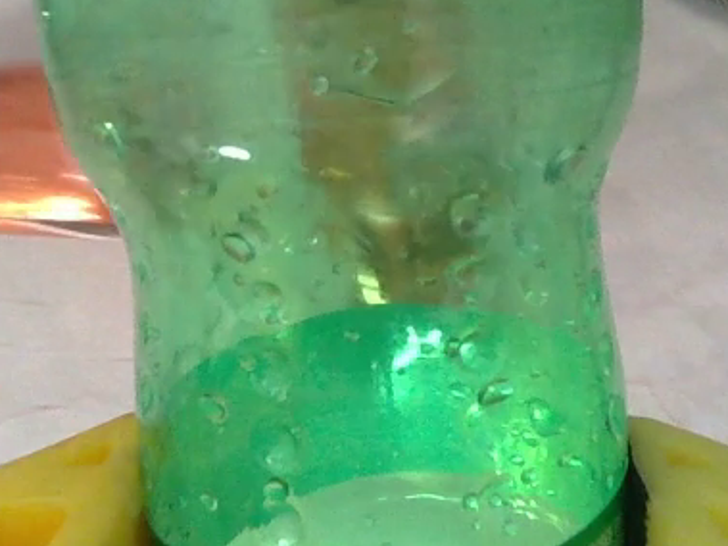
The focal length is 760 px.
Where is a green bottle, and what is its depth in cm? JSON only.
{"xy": [340, 20], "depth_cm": 6.4}
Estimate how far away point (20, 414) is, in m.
0.290
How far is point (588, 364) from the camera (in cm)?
7.4
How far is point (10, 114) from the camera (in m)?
0.225
